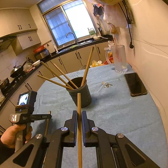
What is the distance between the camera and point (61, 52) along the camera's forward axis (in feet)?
5.030

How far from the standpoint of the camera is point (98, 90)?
382mm

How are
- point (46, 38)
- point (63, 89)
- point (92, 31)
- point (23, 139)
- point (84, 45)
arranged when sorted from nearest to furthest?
point (23, 139), point (63, 89), point (84, 45), point (92, 31), point (46, 38)

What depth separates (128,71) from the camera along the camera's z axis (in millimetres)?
428

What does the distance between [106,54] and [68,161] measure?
0.528 meters

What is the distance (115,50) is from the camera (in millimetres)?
387

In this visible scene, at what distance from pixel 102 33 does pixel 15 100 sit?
6.618 feet

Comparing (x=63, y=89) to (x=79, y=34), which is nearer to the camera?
(x=63, y=89)

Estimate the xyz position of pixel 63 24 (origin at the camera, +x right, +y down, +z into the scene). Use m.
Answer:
(-0.498, -1.566, 1.691)

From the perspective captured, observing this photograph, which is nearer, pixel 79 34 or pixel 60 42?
pixel 79 34

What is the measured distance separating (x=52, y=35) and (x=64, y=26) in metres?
0.411

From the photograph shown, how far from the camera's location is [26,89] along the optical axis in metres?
1.052

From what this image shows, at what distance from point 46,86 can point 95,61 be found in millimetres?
586

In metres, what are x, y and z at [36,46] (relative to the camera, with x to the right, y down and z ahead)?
(-1.310, -1.114, 1.885)

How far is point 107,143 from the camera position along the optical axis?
0.054m

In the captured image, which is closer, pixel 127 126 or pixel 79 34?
pixel 127 126

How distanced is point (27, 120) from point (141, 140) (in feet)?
1.088

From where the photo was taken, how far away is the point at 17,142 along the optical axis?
0.441 ft

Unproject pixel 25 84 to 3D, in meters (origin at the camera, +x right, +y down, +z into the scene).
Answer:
(-0.898, -0.009, 1.033)

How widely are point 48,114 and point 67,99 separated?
0.488 ft

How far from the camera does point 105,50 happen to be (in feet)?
4.469

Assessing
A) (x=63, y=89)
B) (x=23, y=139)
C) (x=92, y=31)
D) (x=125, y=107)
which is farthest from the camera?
(x=92, y=31)

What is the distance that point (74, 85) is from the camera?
1.060ft
